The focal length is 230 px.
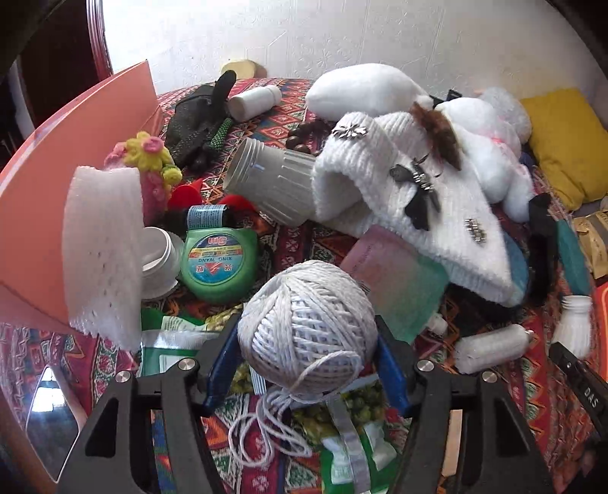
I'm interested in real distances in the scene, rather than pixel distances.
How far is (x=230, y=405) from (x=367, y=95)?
11.21 inches

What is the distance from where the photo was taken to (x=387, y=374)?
7.8 cm

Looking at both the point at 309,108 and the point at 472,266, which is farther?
the point at 309,108

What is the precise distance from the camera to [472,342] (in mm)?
122

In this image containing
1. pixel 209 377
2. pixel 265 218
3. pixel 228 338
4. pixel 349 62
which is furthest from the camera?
pixel 349 62

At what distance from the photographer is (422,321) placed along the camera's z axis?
13.7cm

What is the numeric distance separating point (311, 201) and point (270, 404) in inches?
4.94

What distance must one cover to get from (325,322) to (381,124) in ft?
0.525

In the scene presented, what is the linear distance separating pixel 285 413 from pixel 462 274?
142 millimetres

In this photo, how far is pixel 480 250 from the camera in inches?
5.13

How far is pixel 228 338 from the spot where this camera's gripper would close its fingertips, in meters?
0.052

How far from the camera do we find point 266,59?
0.438 m

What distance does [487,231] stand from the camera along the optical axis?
143 mm

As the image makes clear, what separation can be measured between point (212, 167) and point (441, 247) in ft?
0.749

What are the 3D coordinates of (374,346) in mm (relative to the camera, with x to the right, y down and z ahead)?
(29, 36, 87)

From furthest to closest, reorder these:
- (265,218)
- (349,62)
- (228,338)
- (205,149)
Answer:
(349,62) > (205,149) > (265,218) > (228,338)

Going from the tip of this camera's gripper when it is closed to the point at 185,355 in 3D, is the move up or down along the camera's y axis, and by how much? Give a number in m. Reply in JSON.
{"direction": "down", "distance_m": 0.020}

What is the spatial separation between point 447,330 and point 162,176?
0.815 feet

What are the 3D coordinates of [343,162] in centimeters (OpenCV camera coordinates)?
(2.0, -4.8, 11.1)

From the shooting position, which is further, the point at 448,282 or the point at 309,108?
the point at 309,108

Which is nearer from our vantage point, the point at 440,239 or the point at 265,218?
the point at 440,239

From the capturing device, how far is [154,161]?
14.5 cm

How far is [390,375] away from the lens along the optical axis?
7.4 centimetres

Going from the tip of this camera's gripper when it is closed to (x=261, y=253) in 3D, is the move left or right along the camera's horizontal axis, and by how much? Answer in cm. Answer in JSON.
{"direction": "left", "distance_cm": 2.9}

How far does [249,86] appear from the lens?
14.72 inches

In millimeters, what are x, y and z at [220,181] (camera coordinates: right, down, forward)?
(-84, -77, 216)

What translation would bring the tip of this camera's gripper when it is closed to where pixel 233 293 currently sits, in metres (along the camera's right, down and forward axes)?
(-0.044, -0.012, 0.011)
